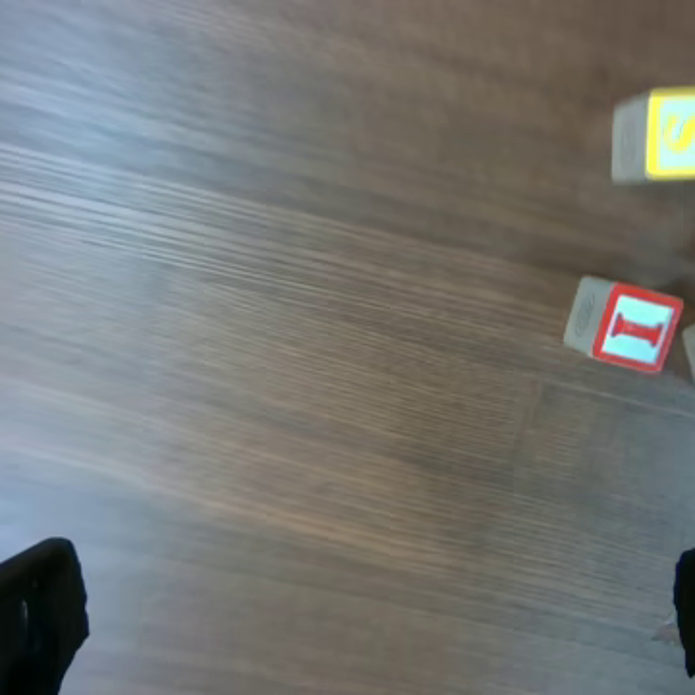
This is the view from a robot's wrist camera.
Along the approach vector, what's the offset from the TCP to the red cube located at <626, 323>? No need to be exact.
About 15 cm along the axis.
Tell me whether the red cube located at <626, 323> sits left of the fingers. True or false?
false
